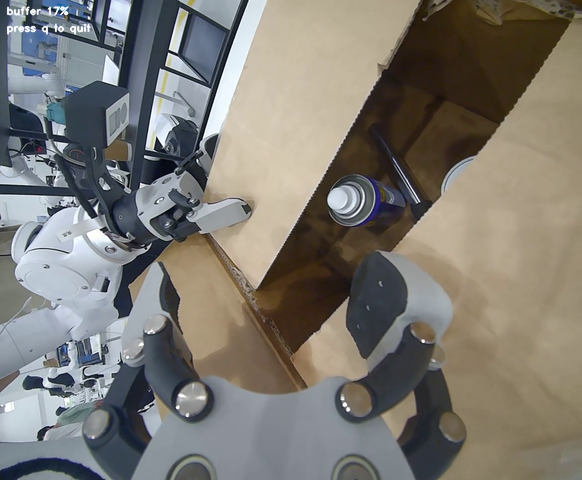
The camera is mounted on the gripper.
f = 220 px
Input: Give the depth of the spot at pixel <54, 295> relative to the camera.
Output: 24.0cm
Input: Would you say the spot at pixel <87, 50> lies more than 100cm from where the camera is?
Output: Yep
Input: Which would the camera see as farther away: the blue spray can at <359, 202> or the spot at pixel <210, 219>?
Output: The spot at pixel <210, 219>
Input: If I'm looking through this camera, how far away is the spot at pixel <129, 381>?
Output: 7.1cm
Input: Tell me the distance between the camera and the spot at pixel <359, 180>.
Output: 16.8cm
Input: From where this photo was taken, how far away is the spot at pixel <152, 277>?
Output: 10.1cm
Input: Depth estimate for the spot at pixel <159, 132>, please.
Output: 153.3cm
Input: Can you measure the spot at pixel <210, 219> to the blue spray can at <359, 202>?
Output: 12.5cm
